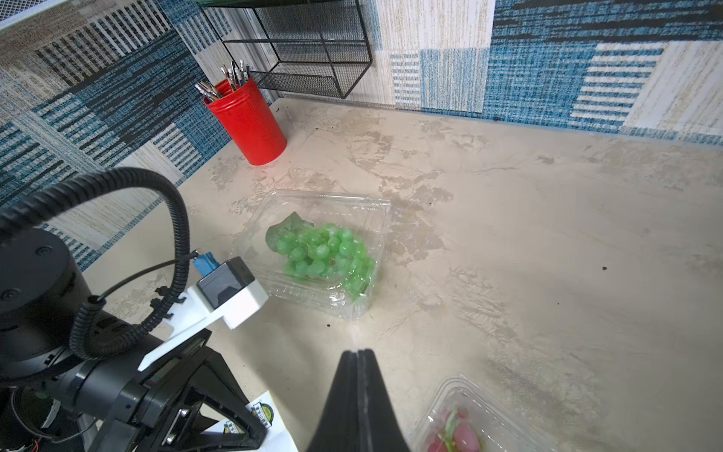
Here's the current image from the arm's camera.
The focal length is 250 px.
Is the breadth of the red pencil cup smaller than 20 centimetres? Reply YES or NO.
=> YES
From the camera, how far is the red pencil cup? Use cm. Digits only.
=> 53.9
